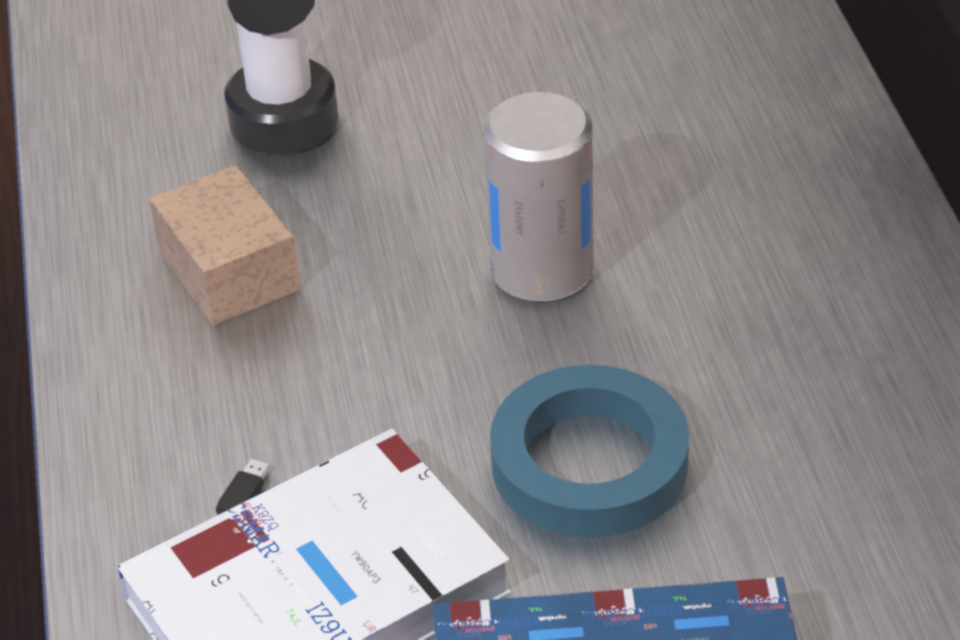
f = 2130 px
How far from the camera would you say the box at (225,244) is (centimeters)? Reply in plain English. That's 133.0 cm.
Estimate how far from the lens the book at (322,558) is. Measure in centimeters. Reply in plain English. Roughly 116.5 cm.
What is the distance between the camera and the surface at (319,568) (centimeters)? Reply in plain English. Close to 116.0 cm.
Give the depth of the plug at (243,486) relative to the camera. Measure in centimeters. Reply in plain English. Approximately 123.2 cm.
